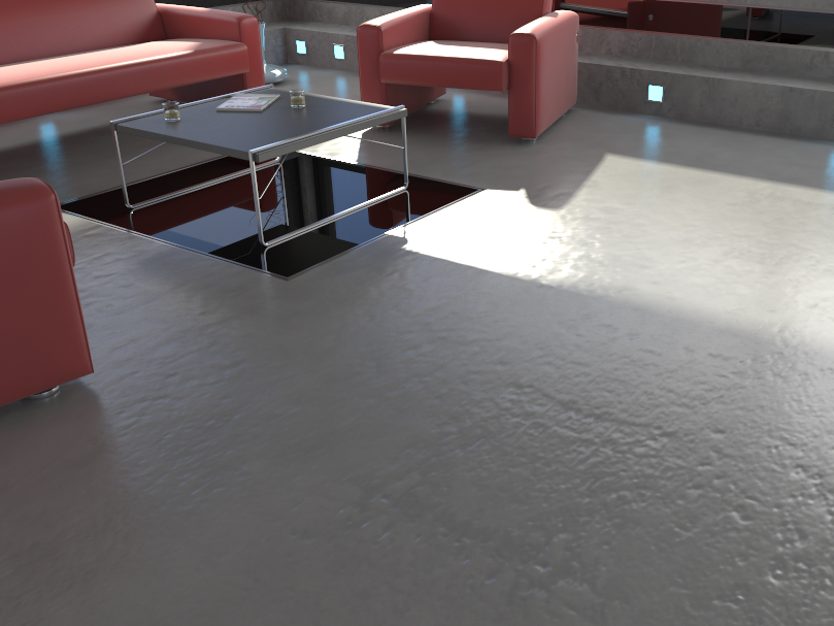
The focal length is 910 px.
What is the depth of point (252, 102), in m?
4.660
